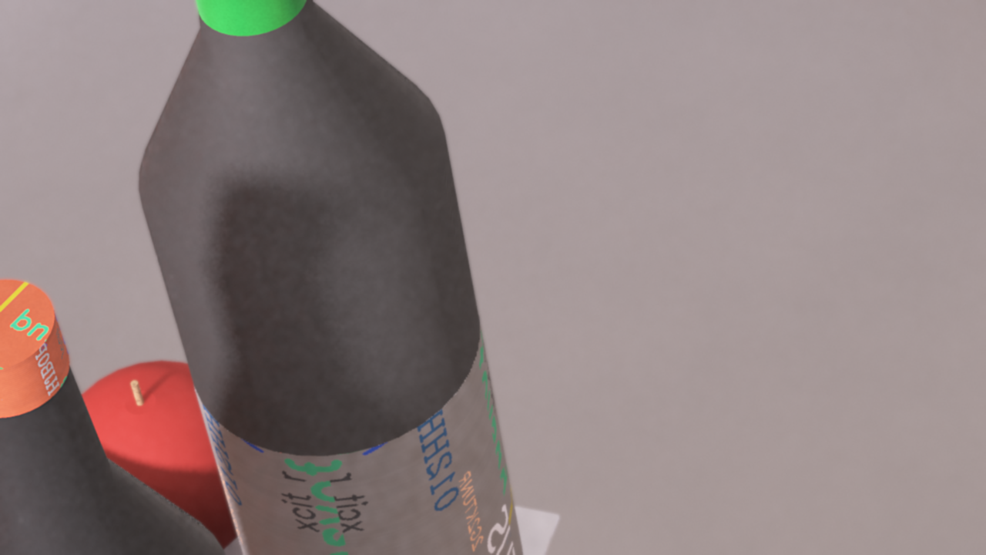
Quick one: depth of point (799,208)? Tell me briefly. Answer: Estimated at 1.99 metres.
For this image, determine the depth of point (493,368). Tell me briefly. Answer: 1.93 metres, roughly.
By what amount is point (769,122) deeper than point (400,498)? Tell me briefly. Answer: 1.12 metres farther.
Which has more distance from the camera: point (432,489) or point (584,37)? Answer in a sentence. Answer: Point (584,37) is more distant.
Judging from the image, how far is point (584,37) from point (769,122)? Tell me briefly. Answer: 0.16 metres or so.
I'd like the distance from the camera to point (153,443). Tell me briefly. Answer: Estimated at 1.04 metres.
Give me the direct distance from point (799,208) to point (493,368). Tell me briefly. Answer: Estimated: 0.23 metres.
